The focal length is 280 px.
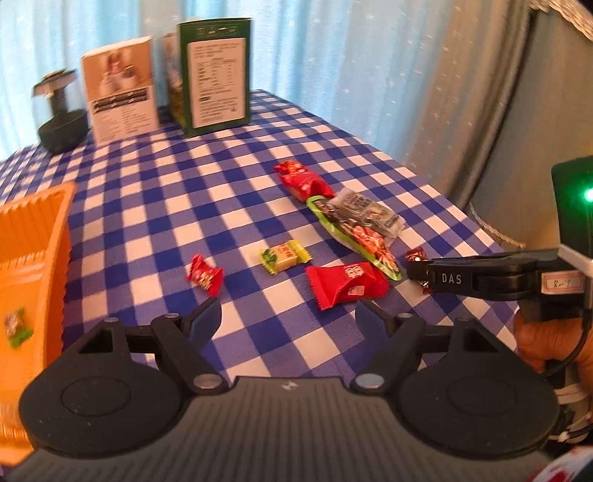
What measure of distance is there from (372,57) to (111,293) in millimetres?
891

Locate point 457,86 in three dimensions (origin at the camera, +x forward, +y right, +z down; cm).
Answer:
(83.6, 67.1, -59.2)

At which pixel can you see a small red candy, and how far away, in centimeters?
(205, 276), 22.1 centimeters

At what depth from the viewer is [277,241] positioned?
282 mm

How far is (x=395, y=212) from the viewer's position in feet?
1.09

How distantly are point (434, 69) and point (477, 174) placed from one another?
0.51m

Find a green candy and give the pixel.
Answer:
[17,326]

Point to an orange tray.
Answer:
(30, 241)

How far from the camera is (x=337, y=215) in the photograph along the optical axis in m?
0.26

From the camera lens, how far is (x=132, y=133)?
0.44 m

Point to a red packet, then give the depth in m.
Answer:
(347, 284), 0.218 m

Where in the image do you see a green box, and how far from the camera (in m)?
(217, 74), 0.390 m

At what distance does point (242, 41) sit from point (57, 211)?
14.69 inches

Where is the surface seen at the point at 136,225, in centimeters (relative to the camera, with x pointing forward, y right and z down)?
(27.9, -17.3, -1.0)

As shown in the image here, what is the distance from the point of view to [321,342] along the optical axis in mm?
206

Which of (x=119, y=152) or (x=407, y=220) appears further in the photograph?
(x=119, y=152)

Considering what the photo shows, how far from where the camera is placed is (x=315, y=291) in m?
0.23

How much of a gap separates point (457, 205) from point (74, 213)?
4.628 feet

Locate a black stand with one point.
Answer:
(61, 119)

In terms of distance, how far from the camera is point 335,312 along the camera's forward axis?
227 millimetres

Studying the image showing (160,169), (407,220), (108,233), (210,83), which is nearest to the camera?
(108,233)

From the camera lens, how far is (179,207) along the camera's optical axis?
0.31 metres
